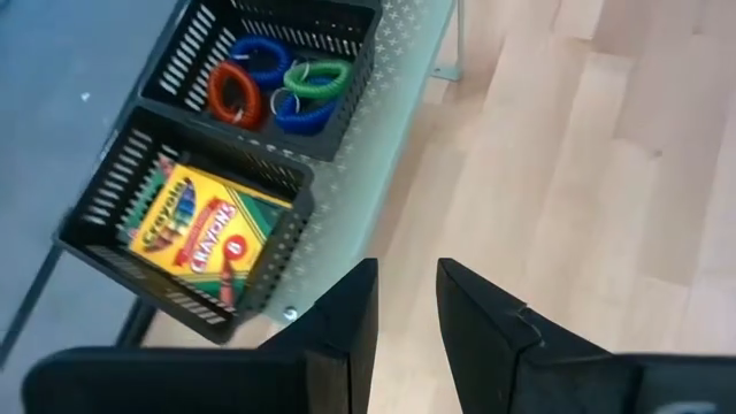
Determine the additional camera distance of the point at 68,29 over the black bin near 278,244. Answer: Approx. 1588mm
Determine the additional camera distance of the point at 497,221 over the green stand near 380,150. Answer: Approx. 119mm
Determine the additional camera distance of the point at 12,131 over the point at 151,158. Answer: Approx. 1422mm
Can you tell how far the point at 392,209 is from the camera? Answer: Approx. 419mm
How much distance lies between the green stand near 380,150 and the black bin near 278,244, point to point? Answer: Approx. 101mm
